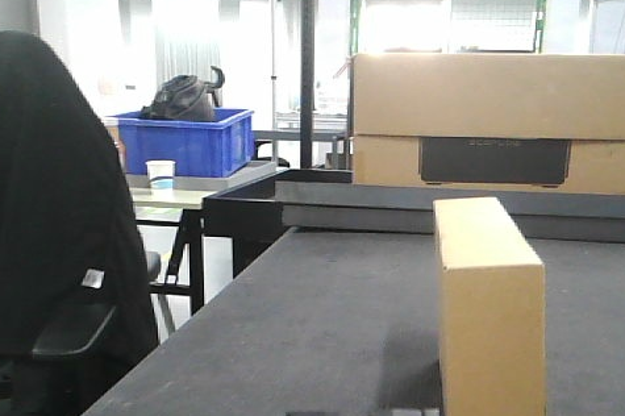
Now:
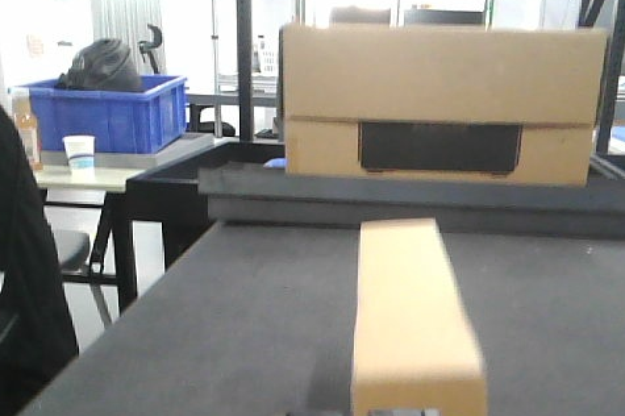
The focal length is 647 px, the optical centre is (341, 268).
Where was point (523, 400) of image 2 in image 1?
[573, 358]
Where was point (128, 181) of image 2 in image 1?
[204, 199]
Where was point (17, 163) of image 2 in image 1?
[116, 177]
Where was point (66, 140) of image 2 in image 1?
[149, 164]
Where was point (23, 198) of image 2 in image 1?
[120, 206]
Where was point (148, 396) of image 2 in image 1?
[251, 347]
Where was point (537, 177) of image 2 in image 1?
[586, 188]
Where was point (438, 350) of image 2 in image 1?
[507, 256]
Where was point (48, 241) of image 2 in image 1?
[138, 245]
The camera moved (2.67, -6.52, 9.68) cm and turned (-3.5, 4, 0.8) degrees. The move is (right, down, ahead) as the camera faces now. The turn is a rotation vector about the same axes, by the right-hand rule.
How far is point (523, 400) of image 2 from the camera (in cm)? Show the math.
Match in image 1: (573, 358)
Lens distortion: small
Corrected for the turn = (573, 358) rotated by (3.5, -4, -0.8) degrees = (523, 314)
Disparity in y = 314 − 400 = -86 px
Pixels from centre = 314 − 268 = 46 px
Depth = (focal length × move down − pixels from centre × move ahead) ÷ disparity = (647 × (-6.52) − 46 × 9.68) ÷ (-86) = (-4218.44 − 445.28) ÷ (-86) = -4663.72 ÷ (-86) = 54.2 cm
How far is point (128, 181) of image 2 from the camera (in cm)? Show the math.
Match in image 1: (204, 199)
Lens distortion: small
Corrected for the turn = (204, 199) rotated by (3.5, -4, -0.8) degrees = (153, 159)
Disparity in x = 153 − 128 = 25 px
Pixels from centre = 153 − 341 = -188 px
Depth = (focal length × move right − pixels from centre × move ahead) ÷ disparity = (647 × 2.67 − (-188) × 9.68) ÷ 25 = (1727.49 − (-1819.84)) ÷ 25 = 3547.33 ÷ 25 = 141.9 cm
